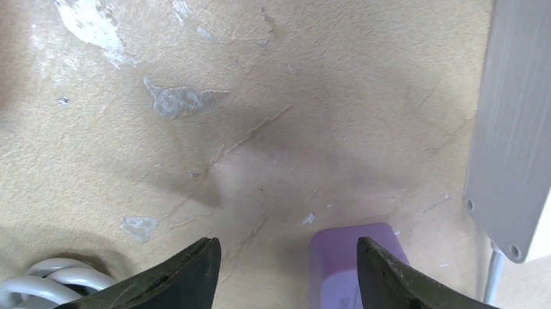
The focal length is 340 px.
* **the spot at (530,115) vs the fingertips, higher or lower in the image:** higher
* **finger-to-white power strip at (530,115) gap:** 110 mm
